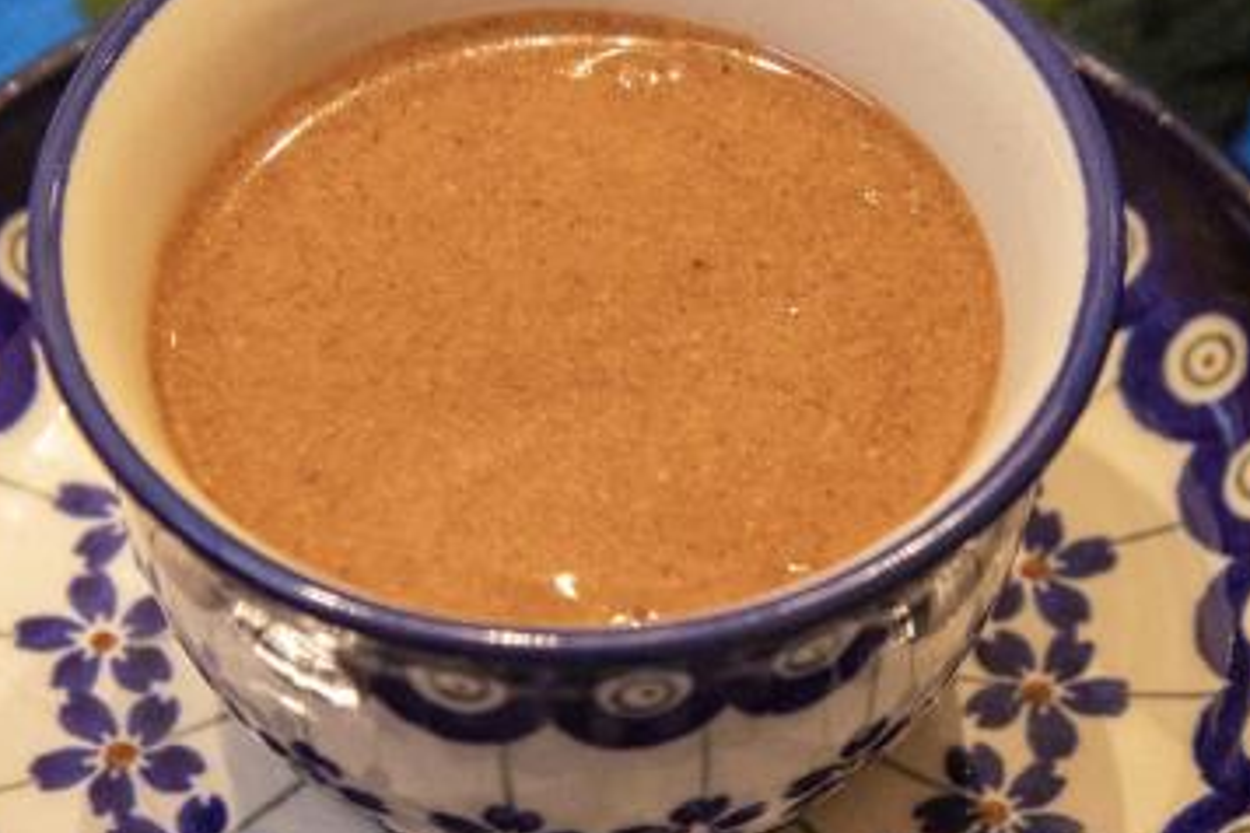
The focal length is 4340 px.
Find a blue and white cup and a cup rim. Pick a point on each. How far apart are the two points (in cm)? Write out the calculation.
Blue and white cup: at (575, 687), depth ≈ 35.4 cm
Cup rim: at (586, 642), depth ≈ 34.8 cm
Difference across the image ≈ 0.4 cm
Depth difference = 35.4 − 34.8 = 0.6 cm
Total distance = √(difference across the image² + depth difference²) = √(0.4² + 0.6²) = 0.7 cm
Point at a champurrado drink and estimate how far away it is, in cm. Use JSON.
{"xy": [572, 320], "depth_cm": 38.8}
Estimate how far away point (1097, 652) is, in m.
0.419
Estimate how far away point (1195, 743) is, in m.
0.411
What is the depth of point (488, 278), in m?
0.392
